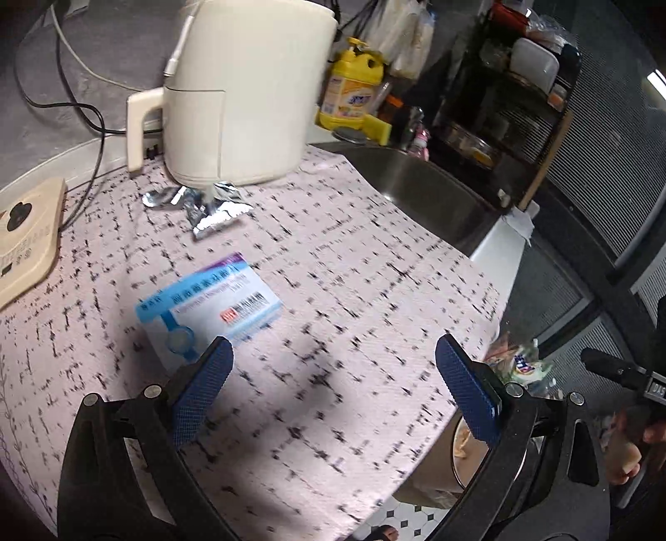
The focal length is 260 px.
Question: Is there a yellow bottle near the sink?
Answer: Yes, a yellow bottle stands by the sink.

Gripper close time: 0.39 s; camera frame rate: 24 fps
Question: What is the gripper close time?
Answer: The gripper close time is 0.39 s.

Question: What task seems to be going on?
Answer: Tidying up a kitchen counter

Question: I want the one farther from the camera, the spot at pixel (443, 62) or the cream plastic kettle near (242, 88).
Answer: The spot at pixel (443, 62)

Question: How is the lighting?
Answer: Dim, with a brighter countertop

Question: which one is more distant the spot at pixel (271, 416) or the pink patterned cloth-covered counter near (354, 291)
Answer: The pink patterned cloth-covered counter near (354, 291)

